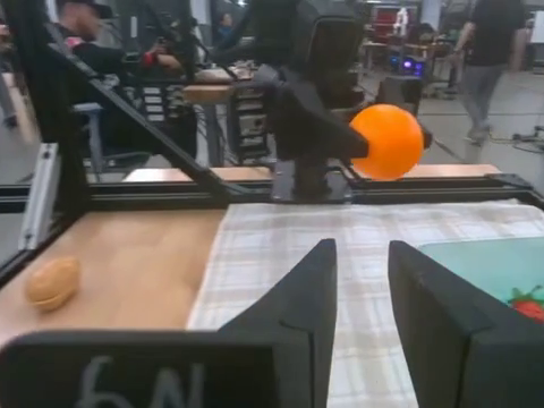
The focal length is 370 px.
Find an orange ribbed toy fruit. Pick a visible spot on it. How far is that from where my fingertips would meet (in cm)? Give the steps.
Where the fingertips would meet: at (360, 264), depth ≈ 10.9 cm
Orange ribbed toy fruit: at (385, 124), depth ≈ 25.2 cm
Forward = object depth - fingertip depth = 25.2 - 10.9 = 14.3 cm
Right of the fingertips ≈ 3.2 cm
Down from the fingertips ≈ -7.2 cm
Straight-line distance = sqrt(forward^2 + right^2 + down^2) = sqrt(14.3^2 + 3.2^2 + (-7.2)^2) = 16.3 cm
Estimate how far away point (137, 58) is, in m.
1.796
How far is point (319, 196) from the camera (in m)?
0.575
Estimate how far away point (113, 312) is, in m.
0.367
